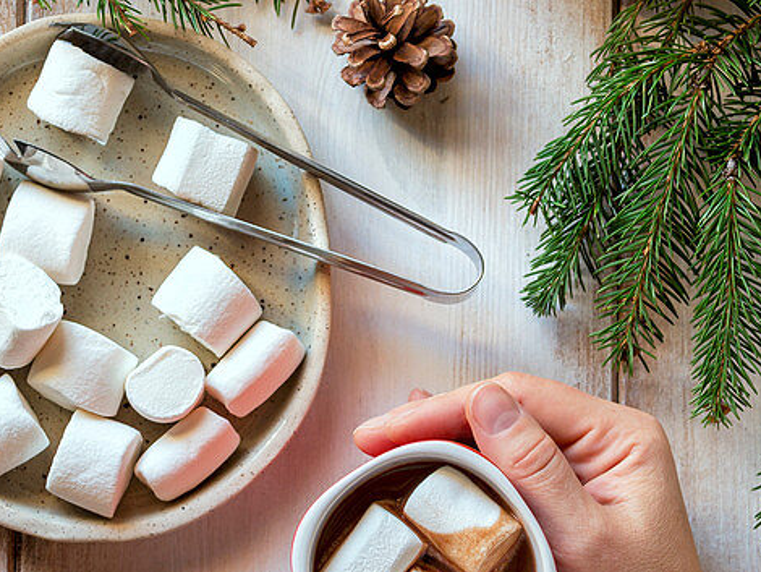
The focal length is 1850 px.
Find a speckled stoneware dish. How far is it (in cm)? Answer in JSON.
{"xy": [117, 264], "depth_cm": 59.9}
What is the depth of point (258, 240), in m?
0.600
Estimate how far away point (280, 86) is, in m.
0.608
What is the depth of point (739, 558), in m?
0.605
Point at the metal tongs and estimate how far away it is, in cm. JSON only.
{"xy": [306, 164], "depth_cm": 58.6}
